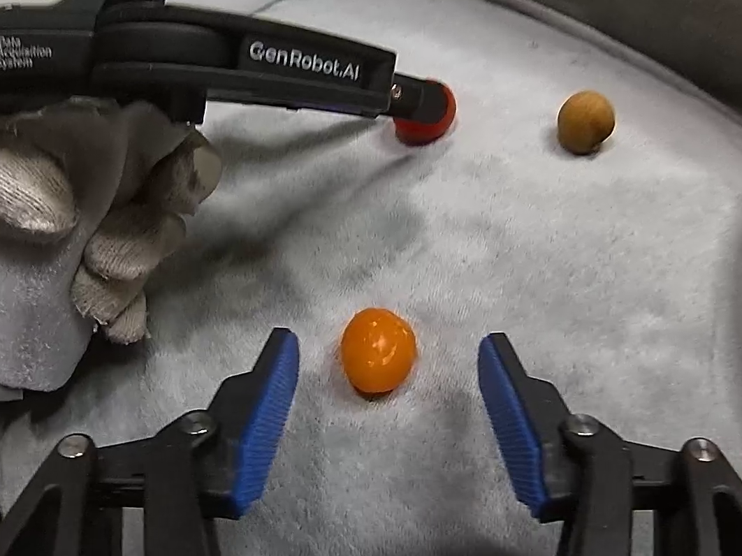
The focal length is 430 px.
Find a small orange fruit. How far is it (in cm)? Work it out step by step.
Pixel: (379, 344)
Endpoints: (348, 378), (405, 321)
Size in the image = sqrt((405 - 348)^2 + (378 - 321)^2) = 81 px
Real size: about 2.6 cm
Depth = focal length * real size / size in the image = 430 * 2.6 / 81 = 13.8 cm
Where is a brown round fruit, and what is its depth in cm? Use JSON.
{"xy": [585, 123], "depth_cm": 17.7}
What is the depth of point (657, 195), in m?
0.165
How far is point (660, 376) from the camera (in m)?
0.119
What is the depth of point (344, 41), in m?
0.109
